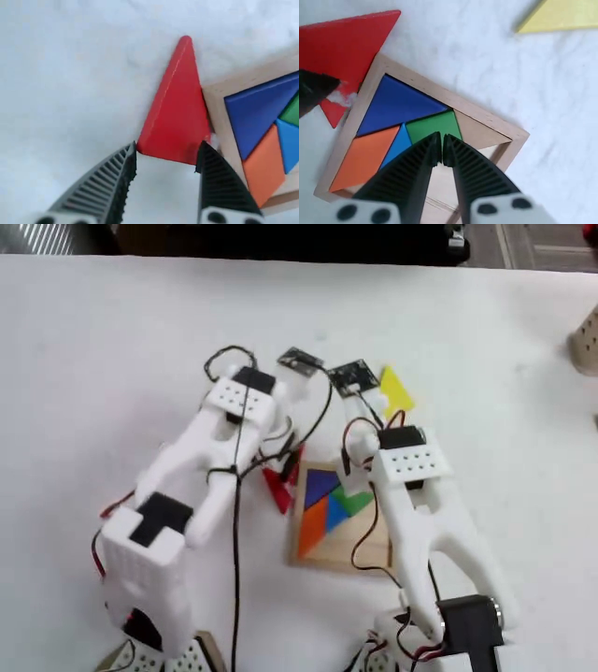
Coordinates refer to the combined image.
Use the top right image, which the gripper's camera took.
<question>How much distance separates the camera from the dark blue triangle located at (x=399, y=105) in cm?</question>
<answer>15.9 centimeters</answer>
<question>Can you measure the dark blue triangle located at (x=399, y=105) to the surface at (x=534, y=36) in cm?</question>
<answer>10.9 centimeters</answer>
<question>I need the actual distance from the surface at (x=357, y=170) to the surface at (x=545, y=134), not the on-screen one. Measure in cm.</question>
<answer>15.2 centimeters</answer>
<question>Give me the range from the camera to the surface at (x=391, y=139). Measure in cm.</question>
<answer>16.6 centimeters</answer>
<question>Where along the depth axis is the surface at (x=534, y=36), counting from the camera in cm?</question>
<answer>15.2 centimeters</answer>
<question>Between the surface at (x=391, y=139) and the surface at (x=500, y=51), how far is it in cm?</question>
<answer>10.6 centimeters</answer>
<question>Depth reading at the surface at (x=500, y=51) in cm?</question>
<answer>15.4 centimeters</answer>
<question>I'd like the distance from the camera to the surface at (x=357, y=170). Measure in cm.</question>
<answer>17.2 centimeters</answer>
